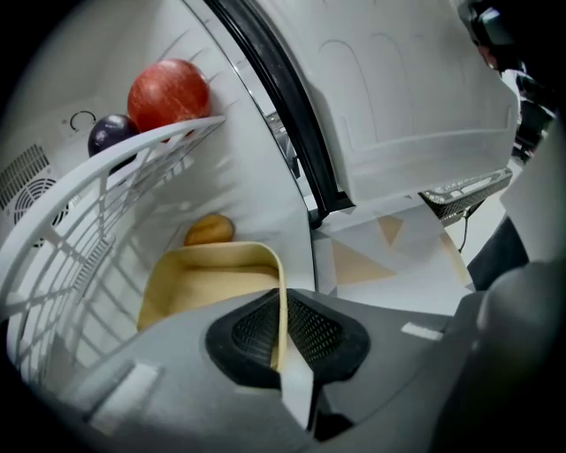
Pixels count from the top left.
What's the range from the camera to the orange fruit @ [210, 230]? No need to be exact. approx. 20 centimetres
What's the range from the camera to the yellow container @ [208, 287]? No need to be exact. approx. 14 centimetres
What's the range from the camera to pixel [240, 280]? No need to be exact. approx. 14 centimetres
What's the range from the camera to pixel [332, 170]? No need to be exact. approx. 18 centimetres
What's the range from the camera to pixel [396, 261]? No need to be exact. approx. 16 centimetres
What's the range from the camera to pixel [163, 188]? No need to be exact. approx. 19 centimetres
